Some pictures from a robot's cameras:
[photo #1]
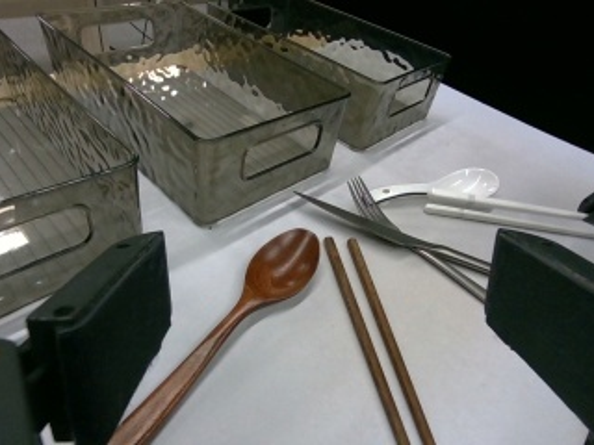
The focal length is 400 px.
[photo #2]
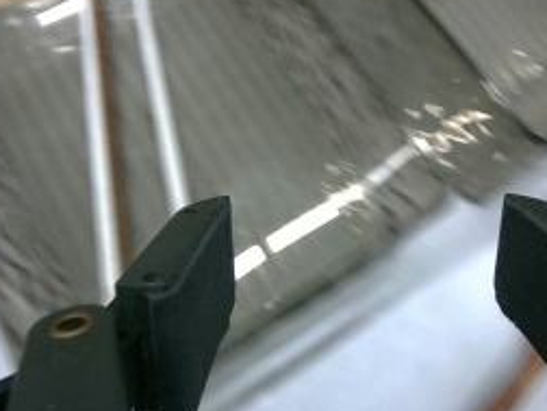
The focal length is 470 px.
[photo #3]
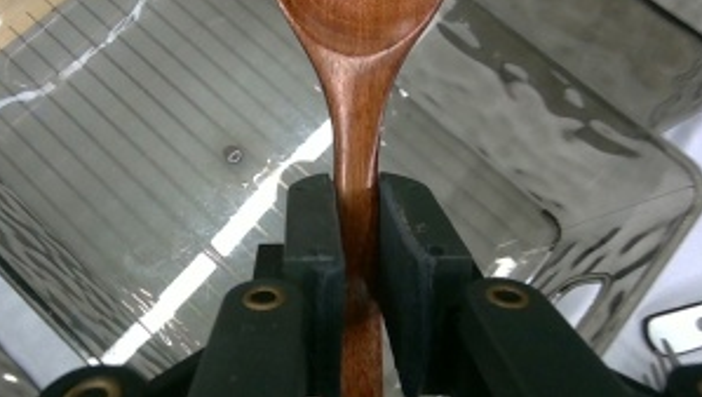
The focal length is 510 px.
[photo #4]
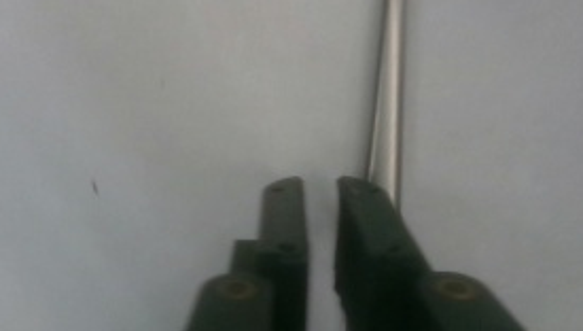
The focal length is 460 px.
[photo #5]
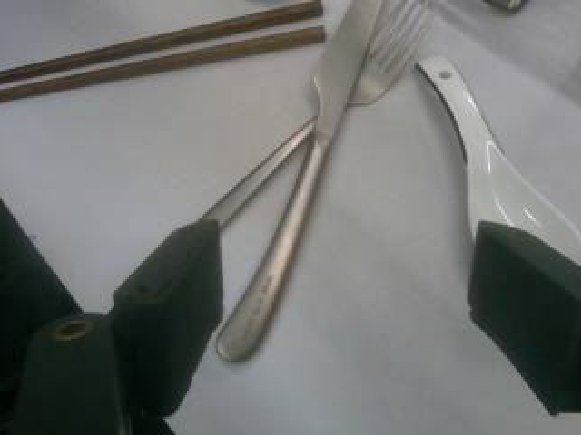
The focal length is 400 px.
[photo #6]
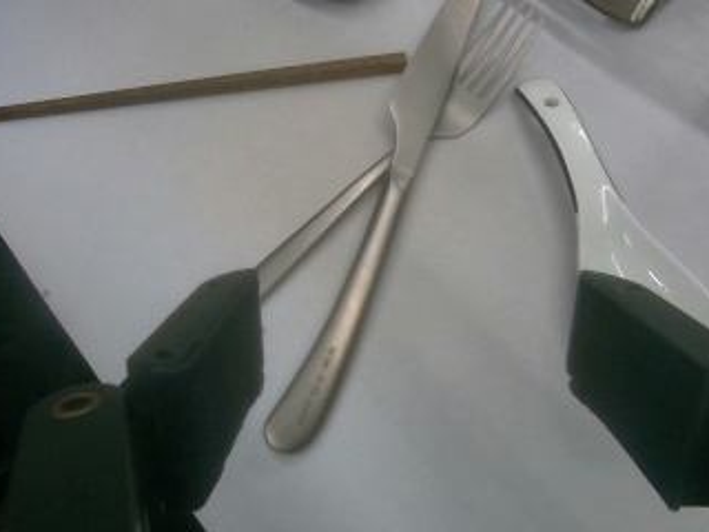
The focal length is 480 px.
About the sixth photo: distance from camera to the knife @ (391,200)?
18.9 centimeters
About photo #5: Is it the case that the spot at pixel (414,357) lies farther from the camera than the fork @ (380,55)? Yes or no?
no
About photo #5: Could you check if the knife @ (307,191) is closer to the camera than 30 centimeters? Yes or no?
yes
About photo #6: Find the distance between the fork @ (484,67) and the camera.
20.8 centimeters
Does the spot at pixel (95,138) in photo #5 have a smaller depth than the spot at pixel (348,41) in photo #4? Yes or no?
no
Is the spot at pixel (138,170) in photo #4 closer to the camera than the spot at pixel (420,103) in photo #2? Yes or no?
yes
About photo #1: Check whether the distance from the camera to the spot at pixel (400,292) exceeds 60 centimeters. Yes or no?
no
